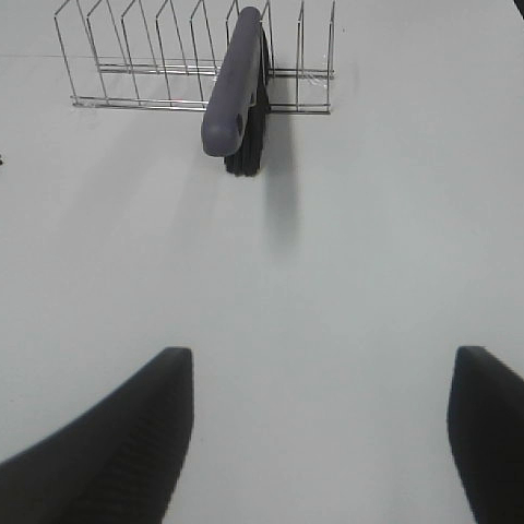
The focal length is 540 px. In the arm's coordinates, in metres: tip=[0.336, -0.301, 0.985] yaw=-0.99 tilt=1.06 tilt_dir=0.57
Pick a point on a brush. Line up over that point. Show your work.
Brush: pixel (233, 128)
Going straight down, the gripper lands: below the image
Offset right in the image: about -0.056 m
Offset up in the image: about 0.258 m
Image right, in the arm's axes = (cos(yaw), sin(yaw)) = (cos(-0.99), sin(-0.99)) = (0.549, -0.836)
Image up, in the arm's axes = (-sin(yaw), cos(yaw)) = (0.836, 0.549)
Move = offset right * image right + offset up * image up = -0.056 * (0.549, -0.836) + 0.258 * (0.836, 0.549) = (0.185, 0.188) m
New position = tip + move = (0.336, -0.301) + (0.185, 0.188) = (0.521, -0.113) m
Length of the move = sqrt(0.185^2 + 0.188^2) = 0.264 m
Already lined up (within 0.02 m)? 0.264 >= 0.02, so no
